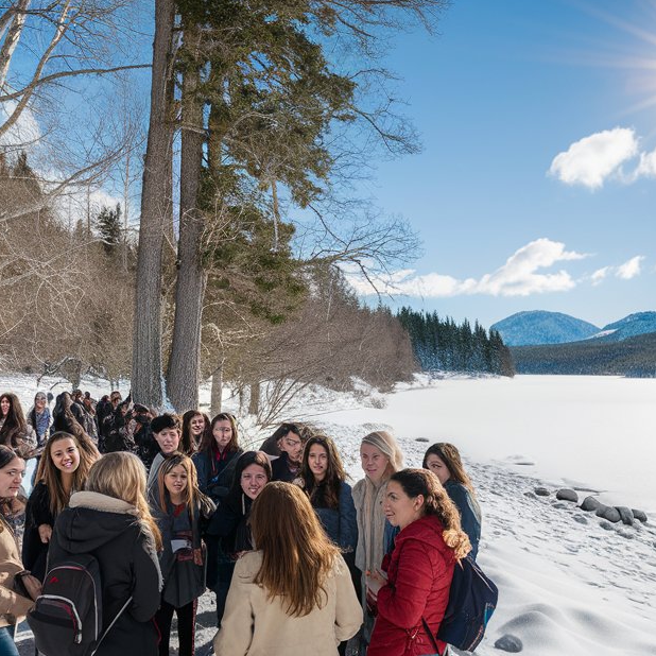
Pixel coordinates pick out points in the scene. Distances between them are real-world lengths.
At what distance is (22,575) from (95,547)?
30.0 inches

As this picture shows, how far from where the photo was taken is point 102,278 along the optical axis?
20.4 meters

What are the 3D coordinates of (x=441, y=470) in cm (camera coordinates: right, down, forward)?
(78, 100, 372)

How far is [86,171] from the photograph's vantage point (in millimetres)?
9806

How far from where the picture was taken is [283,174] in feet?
30.9

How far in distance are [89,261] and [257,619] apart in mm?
17502

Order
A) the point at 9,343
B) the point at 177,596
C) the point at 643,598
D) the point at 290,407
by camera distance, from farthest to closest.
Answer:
1. the point at 9,343
2. the point at 290,407
3. the point at 643,598
4. the point at 177,596

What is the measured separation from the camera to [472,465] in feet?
52.9

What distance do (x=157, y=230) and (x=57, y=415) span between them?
3414mm

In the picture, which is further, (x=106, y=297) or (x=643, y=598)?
(x=106, y=297)

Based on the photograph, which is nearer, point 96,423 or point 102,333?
point 96,423

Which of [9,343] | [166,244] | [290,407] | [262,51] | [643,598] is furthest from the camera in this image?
[9,343]

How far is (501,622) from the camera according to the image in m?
4.96

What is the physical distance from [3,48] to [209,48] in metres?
3.93

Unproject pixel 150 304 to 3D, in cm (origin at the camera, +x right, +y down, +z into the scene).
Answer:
(-306, -37, 934)

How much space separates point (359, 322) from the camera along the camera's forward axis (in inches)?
665

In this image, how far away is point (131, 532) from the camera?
2.32 m

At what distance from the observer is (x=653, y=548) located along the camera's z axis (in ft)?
29.9

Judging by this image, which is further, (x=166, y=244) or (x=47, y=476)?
(x=166, y=244)

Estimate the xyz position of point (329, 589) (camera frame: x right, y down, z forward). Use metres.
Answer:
(0.00, 1.12, 2.25)

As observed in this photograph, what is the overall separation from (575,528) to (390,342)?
1947cm

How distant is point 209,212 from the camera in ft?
32.0

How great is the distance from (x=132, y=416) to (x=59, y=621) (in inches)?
273
